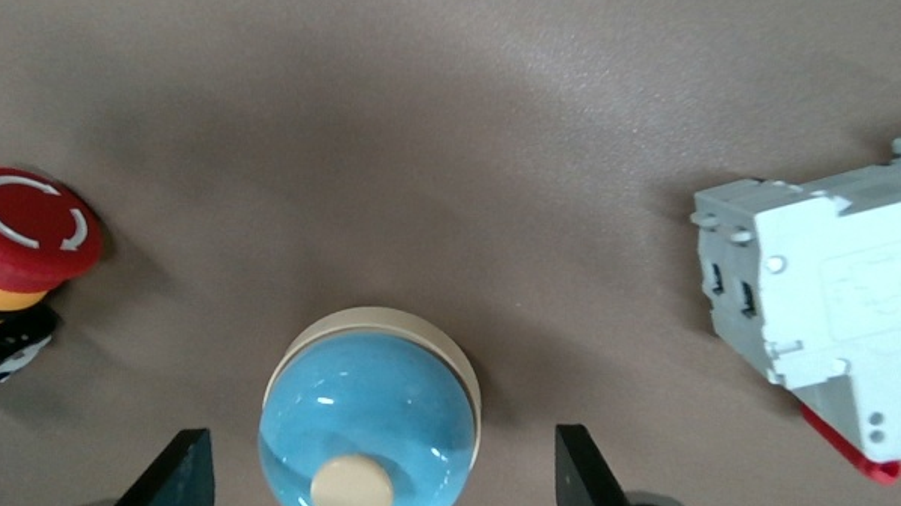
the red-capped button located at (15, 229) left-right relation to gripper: left
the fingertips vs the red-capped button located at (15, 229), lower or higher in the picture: lower
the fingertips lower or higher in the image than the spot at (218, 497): higher
